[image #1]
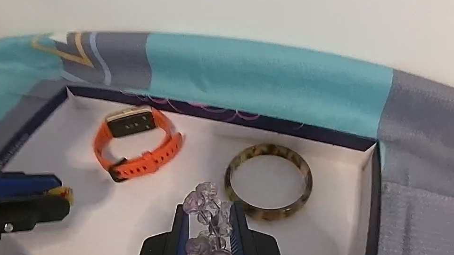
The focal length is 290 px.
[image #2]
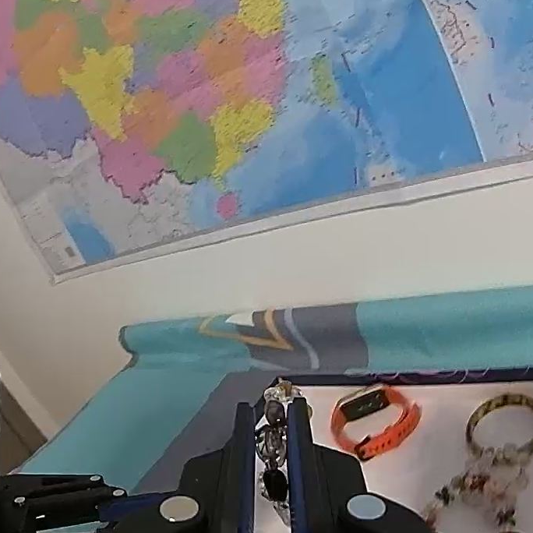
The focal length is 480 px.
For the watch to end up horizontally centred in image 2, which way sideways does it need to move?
left
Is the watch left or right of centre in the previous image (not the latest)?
left
